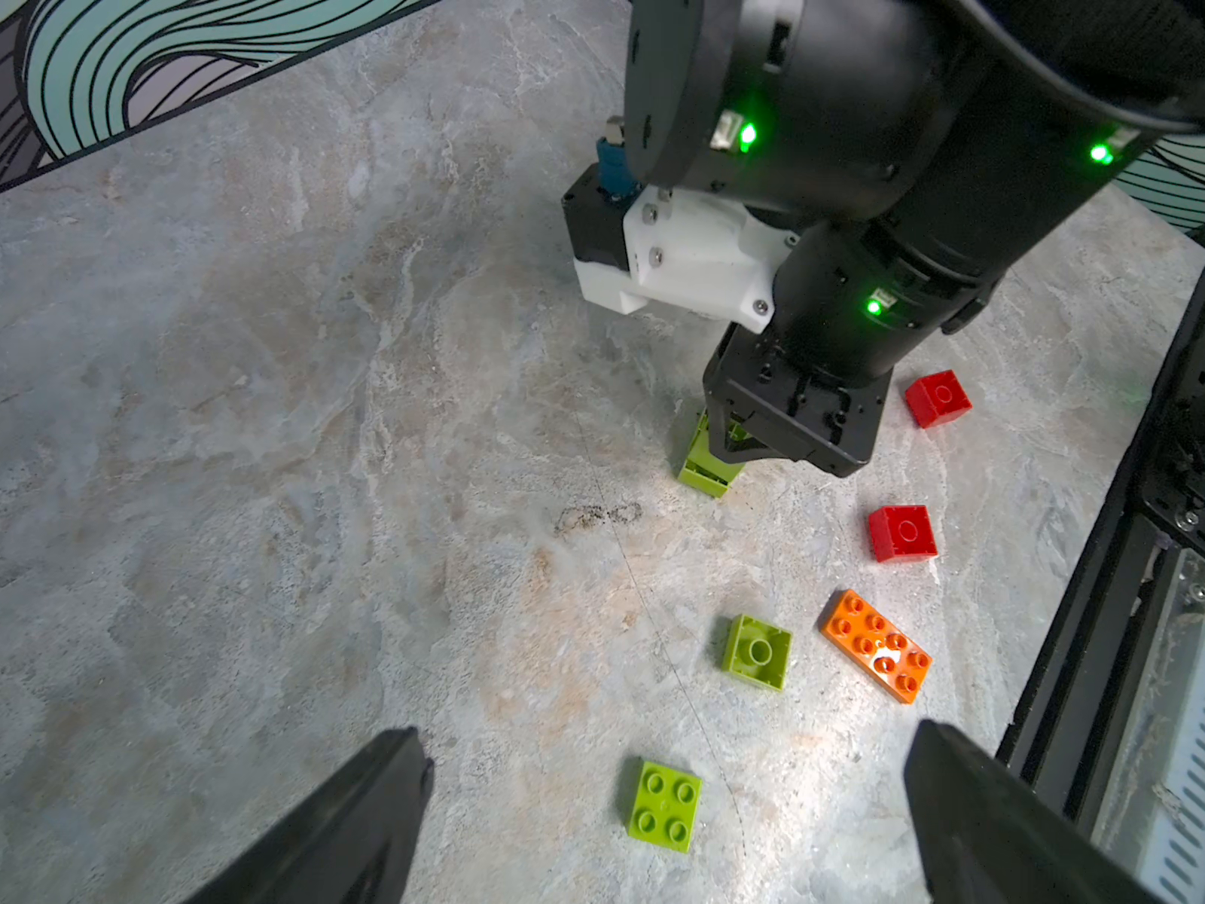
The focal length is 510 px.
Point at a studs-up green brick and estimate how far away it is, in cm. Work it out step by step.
Location: (666, 804)
Opposite edges: (635, 799), (696, 815)
Span in pixels = sqrt((696 - 635)^2 + (815 - 799)^2) = 63 px
Real span: about 3.3 cm
Distance = focal length * real span / span in pixels = 510 * 3.3 / 63 = 26.7 cm
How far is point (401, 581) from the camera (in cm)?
29.2
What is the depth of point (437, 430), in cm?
32.7
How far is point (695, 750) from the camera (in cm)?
28.5
